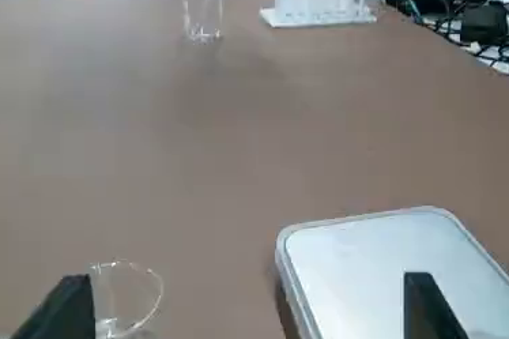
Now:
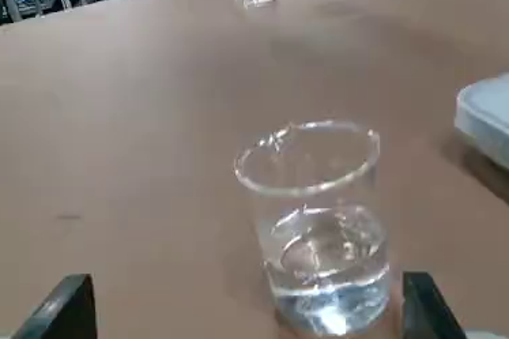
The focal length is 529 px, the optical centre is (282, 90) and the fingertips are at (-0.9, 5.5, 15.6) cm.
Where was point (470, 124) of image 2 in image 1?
[279, 263]
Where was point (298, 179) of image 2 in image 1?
[109, 310]
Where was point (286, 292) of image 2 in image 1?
out of view
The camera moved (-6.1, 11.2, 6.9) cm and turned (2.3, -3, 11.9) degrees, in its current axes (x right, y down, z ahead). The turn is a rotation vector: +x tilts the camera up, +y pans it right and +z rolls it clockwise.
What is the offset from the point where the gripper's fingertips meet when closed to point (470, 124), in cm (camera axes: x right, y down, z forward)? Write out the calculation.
Same point in image 1: (279, 263)
Lens distortion: small
Corrected for the turn = (279, 263) rotated by (-2.3, 3, -11.9) degrees = (345, 281)
Shift in y = 281 − 124 = 157 px
Pixels from centre = 281 − 90 = 191 px
Depth = (focal length × move down − pixels from centre × move ahead) ÷ shift = (529 × 11.2 − 191 × 6.9) ÷ 157 = (5924.8 − 1317.9) ÷ 157 = 4606.9 ÷ 157 = 29.3 cm
Right of the camera = (x − centre x) × depth ÷ focal length = (470 − 282) × 29.3 ÷ 529 = 10.4 cm
Down from the camera = (y − centre y) × depth ÷ focal length = (124 − 90) × 29.3 ÷ 529 = 1.9 cm
Offset = (right, down, depth) − fingertips = (10.4, 1.9, 29.3) − (-0.9, 5.5, 15.6) = (11.3, -3.6, 13.7) cm
Between the fingers? no
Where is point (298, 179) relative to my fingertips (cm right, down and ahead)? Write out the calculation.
Same point in image 1: (109, 310)
Lens distortion: small
Corrected for the turn = (109, 310) rotated by (-2.3, 3, -11.9) degrees = (187, 361)
Shift in y = 361 − 179 = 182 px
Pixels from centre = 361 − 90 = 271 px
Depth = (focal length × move down − pixels from centre × move ahead) ÷ shift = (529 × 11.2 − 271 × 6.9) ÷ 182 = (5924.8 − 1869.9) ÷ 182 = 4054.9 ÷ 182 = 22.3 cm
Right of the camera = (x − centre x) × depth ÷ focal length = (298 − 282) × 22.3 ÷ 529 = 0.7 cm
Down from the camera = (y − centre y) × depth ÷ focal length = (179 − 90) × 22.3 ÷ 529 = 3.8 cm
Offset = (right, down, depth) − fingertips = (0.7, 3.8, 22.3) − (-0.9, 5.5, 15.6) = (1.6, -1.7, 6.7) cm
Between the fingers? no
